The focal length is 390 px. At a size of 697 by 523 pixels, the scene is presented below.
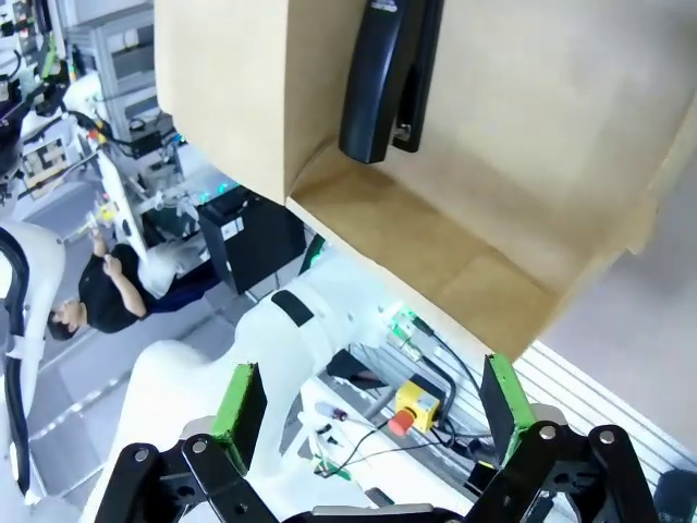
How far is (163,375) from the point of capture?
0.39 meters

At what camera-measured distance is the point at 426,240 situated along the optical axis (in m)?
0.26

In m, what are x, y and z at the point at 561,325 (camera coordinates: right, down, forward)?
(0.153, 0.039, 0.257)

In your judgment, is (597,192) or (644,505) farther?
(597,192)

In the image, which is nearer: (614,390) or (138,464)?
(138,464)

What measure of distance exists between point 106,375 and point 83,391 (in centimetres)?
27.3

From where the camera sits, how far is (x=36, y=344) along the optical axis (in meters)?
0.37

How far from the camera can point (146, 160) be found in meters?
1.70

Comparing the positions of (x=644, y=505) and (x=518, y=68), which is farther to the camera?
(x=518, y=68)

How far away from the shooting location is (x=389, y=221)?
0.26 meters

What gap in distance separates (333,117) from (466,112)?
84 mm

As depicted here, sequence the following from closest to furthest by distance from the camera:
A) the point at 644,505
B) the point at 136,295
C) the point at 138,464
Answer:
the point at 644,505, the point at 138,464, the point at 136,295

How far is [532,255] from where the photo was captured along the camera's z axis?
246 millimetres

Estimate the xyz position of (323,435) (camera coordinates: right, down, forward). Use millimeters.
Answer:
(-59, 399, 908)

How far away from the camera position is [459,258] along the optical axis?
0.813 ft

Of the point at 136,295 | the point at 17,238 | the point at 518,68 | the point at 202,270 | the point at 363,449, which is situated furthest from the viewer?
the point at 202,270

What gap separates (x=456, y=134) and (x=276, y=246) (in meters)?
1.83

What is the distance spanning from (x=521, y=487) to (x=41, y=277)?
49.5cm

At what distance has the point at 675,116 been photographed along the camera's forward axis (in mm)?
134

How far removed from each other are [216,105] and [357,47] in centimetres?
11.7

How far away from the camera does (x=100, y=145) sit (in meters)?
1.53

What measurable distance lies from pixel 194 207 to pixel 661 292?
2034 mm

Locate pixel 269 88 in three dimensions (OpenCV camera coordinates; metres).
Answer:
(-0.046, -0.106, 0.212)
